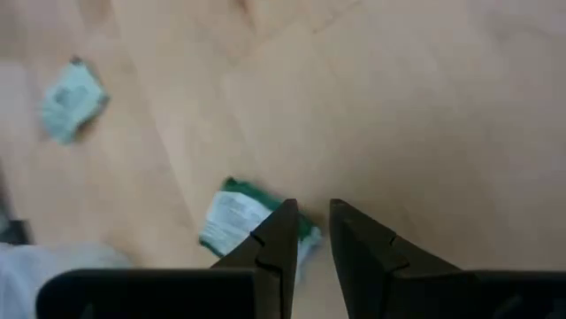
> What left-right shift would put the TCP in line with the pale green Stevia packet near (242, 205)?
That's 2.8 centimetres left.
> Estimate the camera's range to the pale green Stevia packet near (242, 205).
12.1 centimetres.
